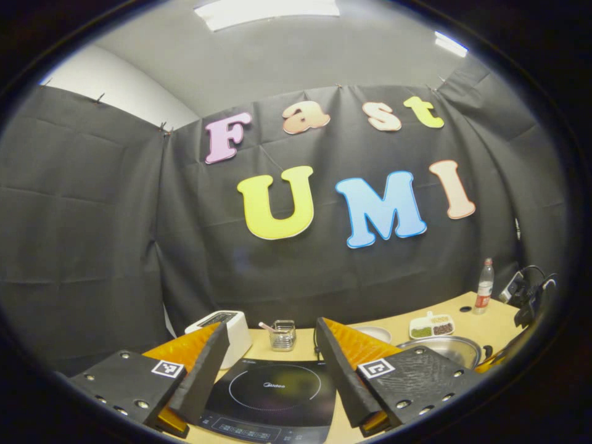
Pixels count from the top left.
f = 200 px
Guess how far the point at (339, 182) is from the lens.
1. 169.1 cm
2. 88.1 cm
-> 2. 88.1 cm
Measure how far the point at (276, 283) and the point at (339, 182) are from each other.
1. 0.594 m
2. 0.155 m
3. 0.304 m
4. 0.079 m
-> 1. 0.594 m
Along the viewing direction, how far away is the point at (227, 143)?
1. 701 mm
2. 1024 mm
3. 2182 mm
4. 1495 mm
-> 2. 1024 mm
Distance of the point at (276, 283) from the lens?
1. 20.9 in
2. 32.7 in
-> 2. 32.7 in
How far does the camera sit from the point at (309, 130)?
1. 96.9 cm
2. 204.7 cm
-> 1. 96.9 cm
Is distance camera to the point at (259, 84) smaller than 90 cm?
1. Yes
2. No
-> 2. No
